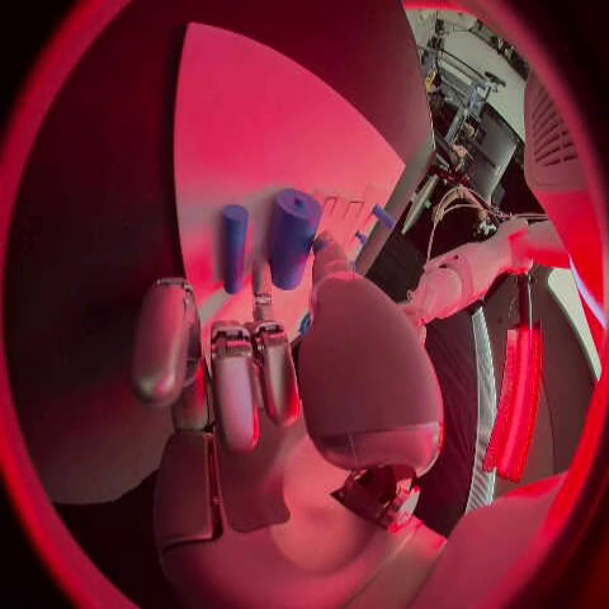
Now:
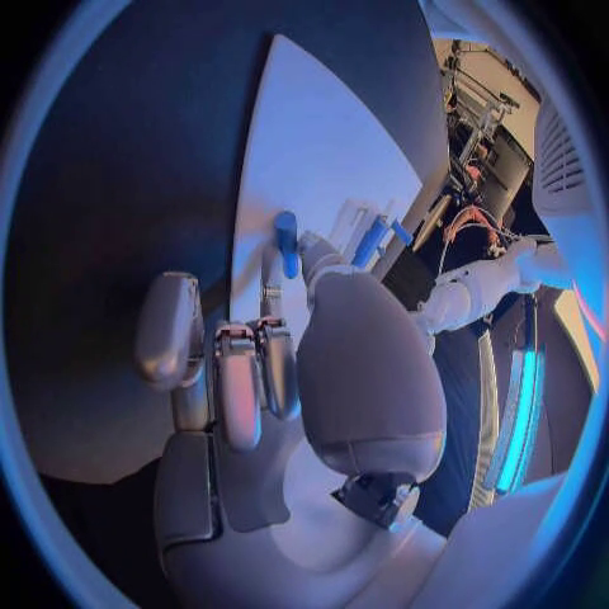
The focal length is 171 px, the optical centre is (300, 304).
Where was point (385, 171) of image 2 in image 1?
[359, 155]
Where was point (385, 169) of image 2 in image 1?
[358, 152]
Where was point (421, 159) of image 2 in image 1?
[402, 139]
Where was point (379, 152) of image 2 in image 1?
[350, 134]
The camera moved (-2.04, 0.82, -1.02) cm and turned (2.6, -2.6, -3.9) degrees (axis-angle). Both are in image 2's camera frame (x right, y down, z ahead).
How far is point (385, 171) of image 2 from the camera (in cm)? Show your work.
Match in image 1: (359, 155)
Lens distortion: too large to triangulate
Estimated depth ≈ 15.7 cm
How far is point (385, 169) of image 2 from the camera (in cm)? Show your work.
Match in image 1: (358, 152)
Lens distortion: too large to triangulate
Estimated depth ≈ 15.4 cm
